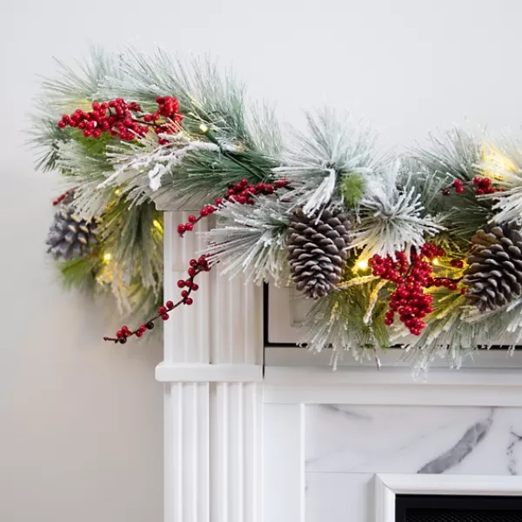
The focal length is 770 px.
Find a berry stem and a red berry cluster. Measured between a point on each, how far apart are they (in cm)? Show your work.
Berry stem: at (169, 304), depth ≈ 74.4 cm
Red berry cluster: at (124, 119), depth ≈ 71.2 cm
Gap in the image plane ≈ 17.7 cm
Depth gap = 74.4 - 71.2 = 3.2 cm
Total distance = sqrt(gap in the image plane^2 + depth gap^2) = sqrt(17.7^2 + 3.2^2) = 18.0 cm
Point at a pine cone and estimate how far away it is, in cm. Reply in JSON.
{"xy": [317, 250], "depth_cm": 68.2}
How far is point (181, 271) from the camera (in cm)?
80.1
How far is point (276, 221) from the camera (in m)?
0.714
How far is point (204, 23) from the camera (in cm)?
101.4
